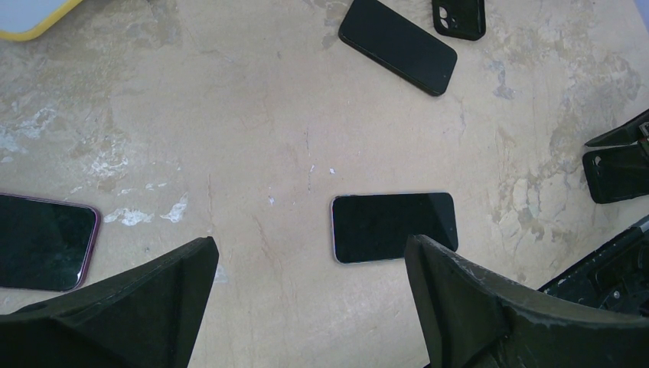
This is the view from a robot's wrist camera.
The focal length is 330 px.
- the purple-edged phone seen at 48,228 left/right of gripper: Left
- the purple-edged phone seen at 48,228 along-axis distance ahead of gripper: 7.2 cm
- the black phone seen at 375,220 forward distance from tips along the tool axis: 12.7 cm
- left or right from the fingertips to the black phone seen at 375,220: Right
